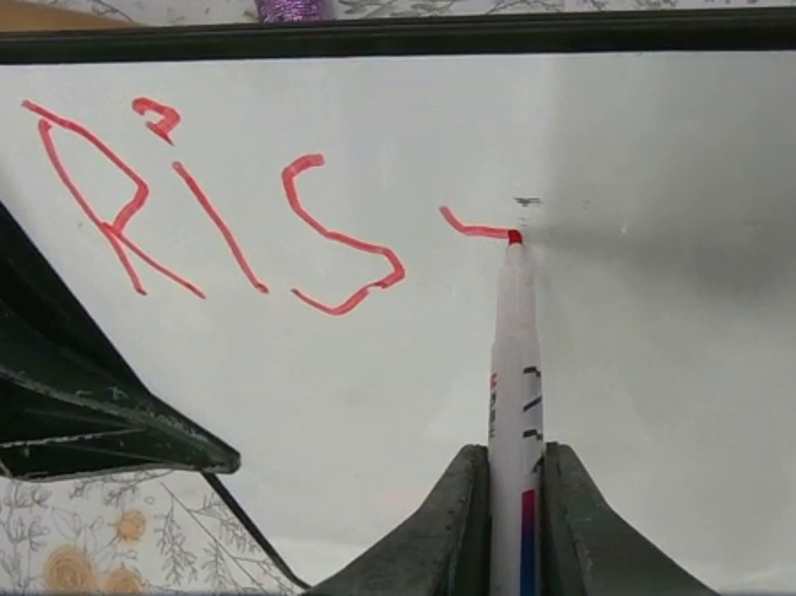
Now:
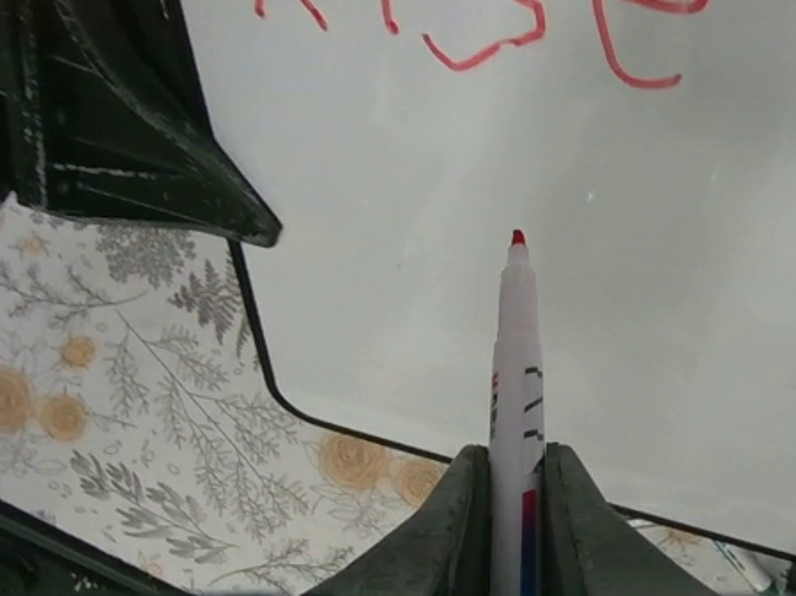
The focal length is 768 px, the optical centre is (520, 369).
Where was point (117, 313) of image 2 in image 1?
[162, 486]
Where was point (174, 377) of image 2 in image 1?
[217, 542]
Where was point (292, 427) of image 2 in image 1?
hidden
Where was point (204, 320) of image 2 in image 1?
hidden
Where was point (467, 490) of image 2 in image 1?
on the gripper
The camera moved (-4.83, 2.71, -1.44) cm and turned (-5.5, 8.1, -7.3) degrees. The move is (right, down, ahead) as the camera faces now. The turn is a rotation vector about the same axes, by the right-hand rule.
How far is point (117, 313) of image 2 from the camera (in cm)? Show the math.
Same point in image 1: (162, 486)
Lens distortion: small
Without the rotation = (162, 486) rotated by (5.5, -8.1, 7.3) degrees = (15, 361)
Disparity in x = 15 - 117 = -102 px
Pixels from centre = 15 - 520 = -505 px
Depth = (focal length * move right - pixels from centre * move ahead) / disparity = (768 * (-4.83) - (-505) * (-1.44)) / (-102) = (-3709.44 - 727.2) / (-102) = -4436.64 / (-102) = 43.5 cm
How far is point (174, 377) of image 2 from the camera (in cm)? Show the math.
Same point in image 1: (217, 542)
Lens distortion: small
Without the rotation = (217, 542) rotated by (5.5, -8.1, 7.3) degrees = (73, 427)
Disparity in x = 73 - 174 = -101 px
Pixels from centre = 73 - 520 = -447 px
Depth = (focal length * move right - pixels from centre * move ahead) / disparity = (768 * (-4.83) - (-447) * (-1.44)) / (-101) = (-3709.44 - 643.68) / (-101) = -4353.12 / (-101) = 43.1 cm
